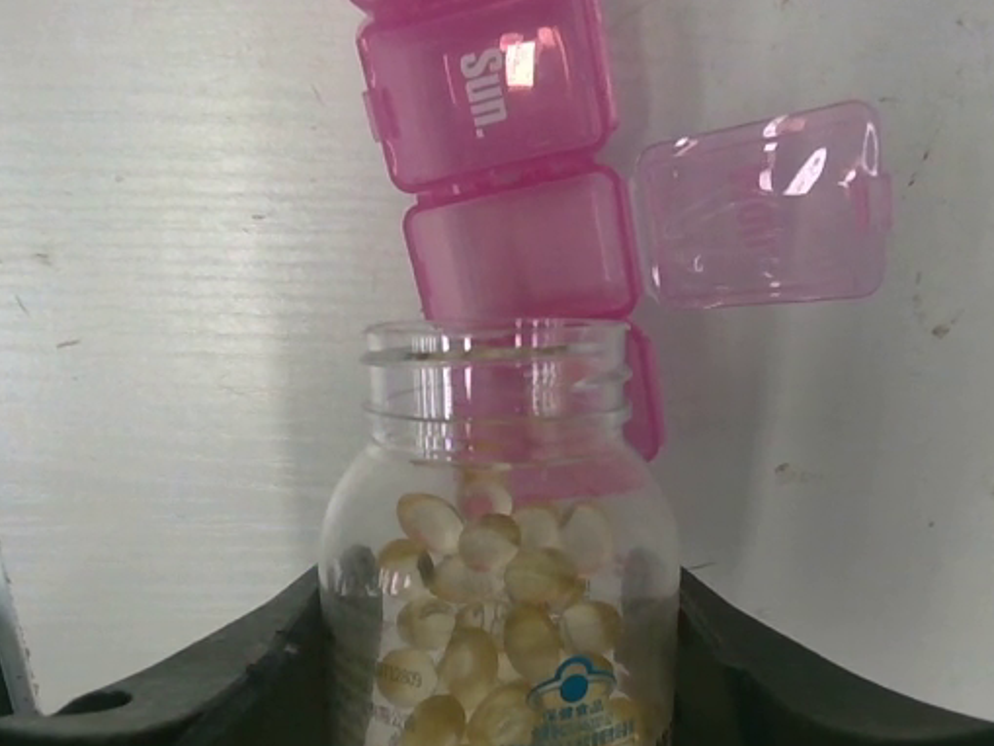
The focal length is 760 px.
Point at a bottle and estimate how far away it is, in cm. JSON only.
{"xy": [500, 571], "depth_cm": 8.7}
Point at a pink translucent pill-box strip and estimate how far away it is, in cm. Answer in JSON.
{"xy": [489, 100], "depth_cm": 12.2}
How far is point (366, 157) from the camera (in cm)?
14.8
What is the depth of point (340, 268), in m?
0.155
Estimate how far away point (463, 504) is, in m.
0.089
